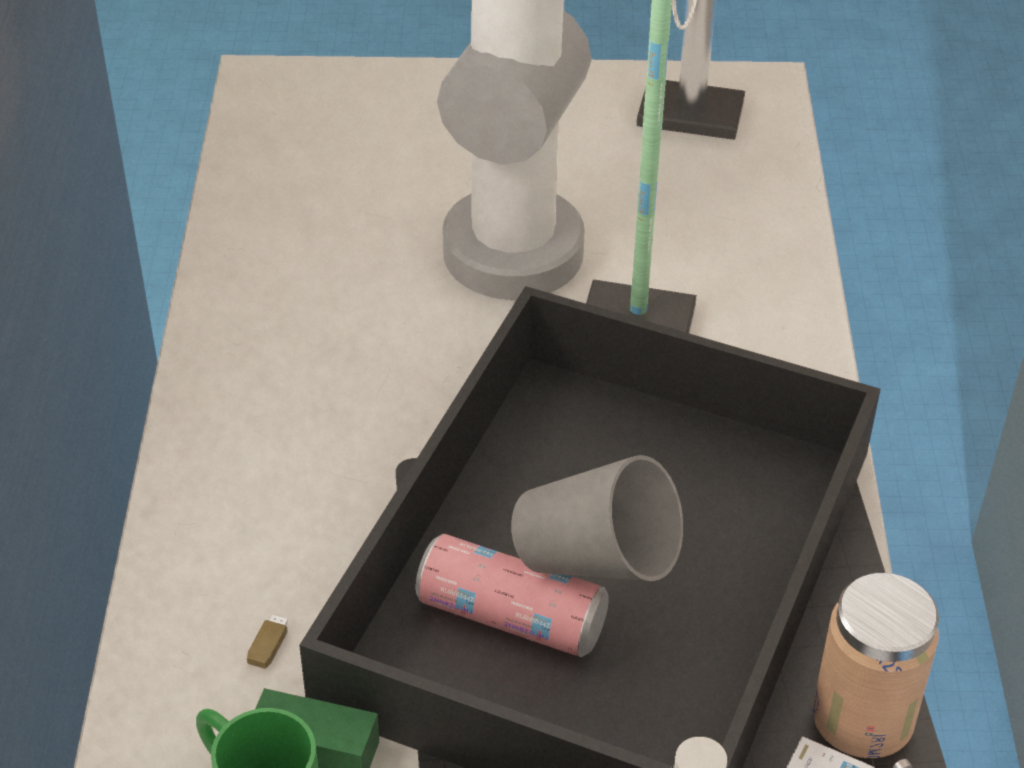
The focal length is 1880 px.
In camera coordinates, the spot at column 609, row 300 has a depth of 1.6 m.
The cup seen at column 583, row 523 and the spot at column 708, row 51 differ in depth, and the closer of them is the cup seen at column 583, row 523.
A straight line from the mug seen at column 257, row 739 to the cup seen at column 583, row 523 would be 0.3 m long.
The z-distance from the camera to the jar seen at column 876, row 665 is 1.2 m.
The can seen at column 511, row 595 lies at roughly 1.3 m from the camera.
